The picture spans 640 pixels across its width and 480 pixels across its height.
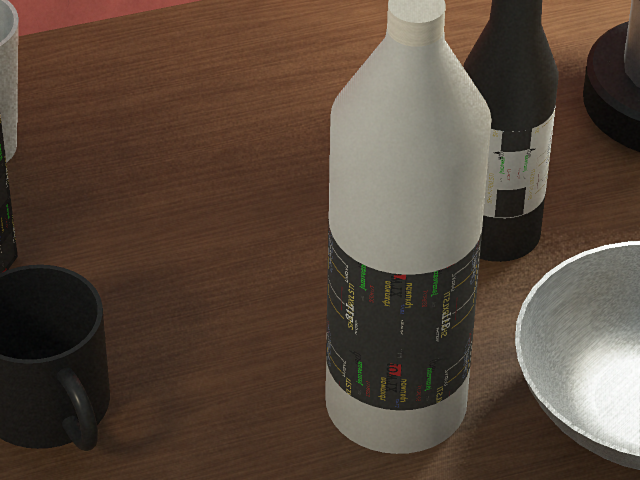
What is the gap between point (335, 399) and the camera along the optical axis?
4.377ft

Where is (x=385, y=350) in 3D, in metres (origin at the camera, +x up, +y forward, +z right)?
(-0.064, 1.272, 0.038)

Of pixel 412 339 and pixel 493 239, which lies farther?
pixel 493 239

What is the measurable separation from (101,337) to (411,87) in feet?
0.898

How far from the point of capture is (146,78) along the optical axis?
62.29 inches

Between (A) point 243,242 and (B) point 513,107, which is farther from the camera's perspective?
(A) point 243,242

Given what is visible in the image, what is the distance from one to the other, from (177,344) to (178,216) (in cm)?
11.7

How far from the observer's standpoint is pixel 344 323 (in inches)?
50.32

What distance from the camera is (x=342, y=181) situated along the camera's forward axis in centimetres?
120.5

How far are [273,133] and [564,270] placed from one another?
0.266 m

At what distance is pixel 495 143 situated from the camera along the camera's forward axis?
138.1 cm

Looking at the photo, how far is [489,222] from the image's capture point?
4.690 feet

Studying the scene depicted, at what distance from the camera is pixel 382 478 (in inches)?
52.04

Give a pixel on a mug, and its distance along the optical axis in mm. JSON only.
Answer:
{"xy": [57, 383], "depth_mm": 1298}

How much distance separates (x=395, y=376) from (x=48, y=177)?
34.1 cm

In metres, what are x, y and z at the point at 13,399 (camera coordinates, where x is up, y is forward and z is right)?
(-0.095, 1.306, -0.182)

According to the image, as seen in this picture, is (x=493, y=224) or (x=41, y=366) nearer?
(x=41, y=366)

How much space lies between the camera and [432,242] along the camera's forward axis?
1.212 m
